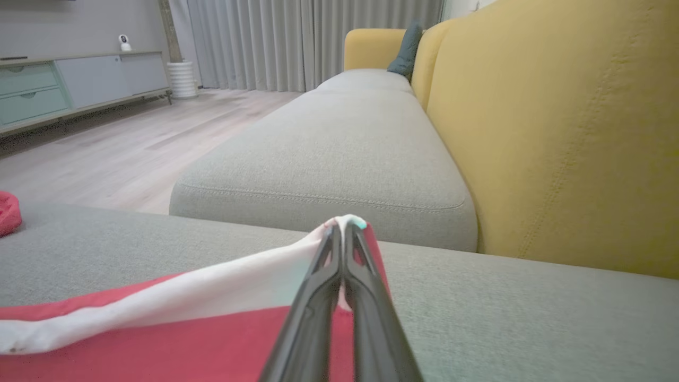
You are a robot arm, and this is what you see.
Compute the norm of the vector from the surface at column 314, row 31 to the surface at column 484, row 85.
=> Approximately 128.0 inches.
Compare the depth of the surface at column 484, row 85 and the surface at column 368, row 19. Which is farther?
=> The surface at column 368, row 19.
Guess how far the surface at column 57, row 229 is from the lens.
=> Approximately 10.9 inches.
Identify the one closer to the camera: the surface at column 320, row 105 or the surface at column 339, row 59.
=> The surface at column 320, row 105.
